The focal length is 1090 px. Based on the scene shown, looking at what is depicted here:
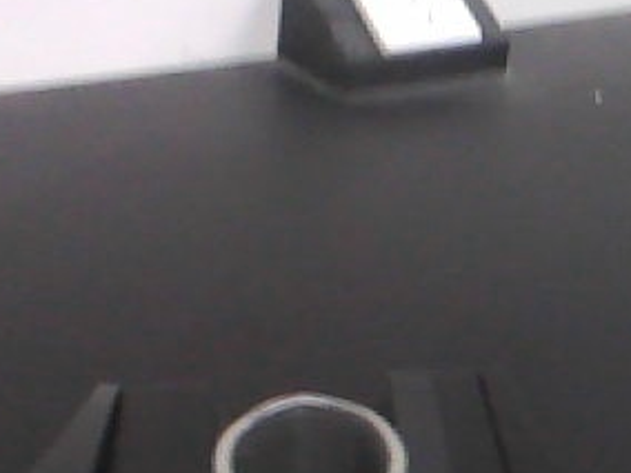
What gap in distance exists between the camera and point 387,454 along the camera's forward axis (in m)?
0.095

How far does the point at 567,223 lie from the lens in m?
0.593

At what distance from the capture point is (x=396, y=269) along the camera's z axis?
53.3 centimetres

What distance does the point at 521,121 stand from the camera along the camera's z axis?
2.355 feet

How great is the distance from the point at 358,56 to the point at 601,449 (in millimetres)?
375

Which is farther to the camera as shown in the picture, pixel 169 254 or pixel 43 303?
pixel 169 254

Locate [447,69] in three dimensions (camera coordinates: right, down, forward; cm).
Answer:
(9.3, -11.7, 76.7)

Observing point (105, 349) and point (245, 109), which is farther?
point (245, 109)

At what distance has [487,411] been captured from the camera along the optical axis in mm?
111

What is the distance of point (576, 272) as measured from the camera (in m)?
0.545

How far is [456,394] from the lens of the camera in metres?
0.114

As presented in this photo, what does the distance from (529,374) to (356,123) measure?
26.8 centimetres

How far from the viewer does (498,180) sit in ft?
2.077

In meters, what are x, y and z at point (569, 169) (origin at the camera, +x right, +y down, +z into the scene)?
(0.151, -0.040, 0.654)

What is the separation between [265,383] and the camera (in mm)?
442

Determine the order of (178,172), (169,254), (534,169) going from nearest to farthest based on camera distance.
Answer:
(169,254) < (178,172) < (534,169)

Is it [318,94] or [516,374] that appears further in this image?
[318,94]

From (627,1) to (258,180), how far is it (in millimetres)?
516

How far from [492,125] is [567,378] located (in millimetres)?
276

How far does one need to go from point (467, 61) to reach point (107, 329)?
0.402 meters

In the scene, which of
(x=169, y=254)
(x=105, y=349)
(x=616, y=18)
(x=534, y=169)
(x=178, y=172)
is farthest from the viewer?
(x=616, y=18)

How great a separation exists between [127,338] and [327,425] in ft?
1.215

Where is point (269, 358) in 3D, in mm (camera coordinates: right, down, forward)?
(-19, 51, 458)
